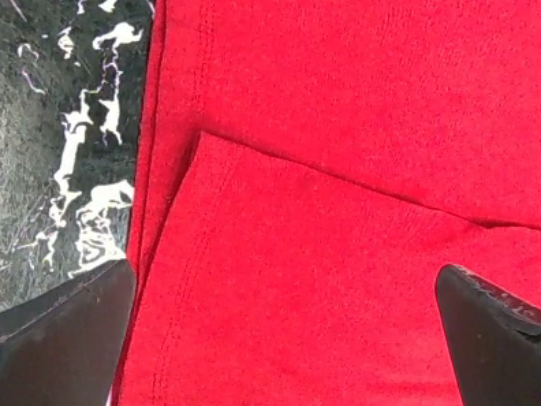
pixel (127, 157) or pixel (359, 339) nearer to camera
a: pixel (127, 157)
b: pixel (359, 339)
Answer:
a: pixel (127, 157)
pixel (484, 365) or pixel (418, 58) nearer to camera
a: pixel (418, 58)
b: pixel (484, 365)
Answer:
b: pixel (484, 365)
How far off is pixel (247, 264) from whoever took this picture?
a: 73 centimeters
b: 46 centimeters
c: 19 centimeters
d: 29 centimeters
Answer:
d: 29 centimeters
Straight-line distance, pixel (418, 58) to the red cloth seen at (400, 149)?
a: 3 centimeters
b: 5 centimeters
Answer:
b: 5 centimeters
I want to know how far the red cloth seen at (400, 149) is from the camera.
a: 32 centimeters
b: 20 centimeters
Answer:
a: 32 centimeters
